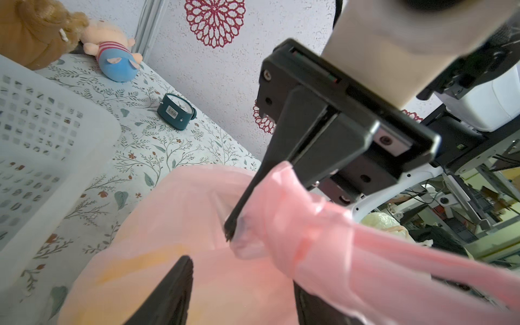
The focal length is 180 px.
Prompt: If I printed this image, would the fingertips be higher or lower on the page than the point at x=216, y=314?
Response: higher

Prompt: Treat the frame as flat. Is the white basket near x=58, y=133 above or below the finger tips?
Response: above

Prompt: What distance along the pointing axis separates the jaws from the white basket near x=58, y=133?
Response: 16.4 centimetres

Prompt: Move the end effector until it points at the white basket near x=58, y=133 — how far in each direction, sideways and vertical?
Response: left: 24.6 centimetres, up: 1.1 centimetres

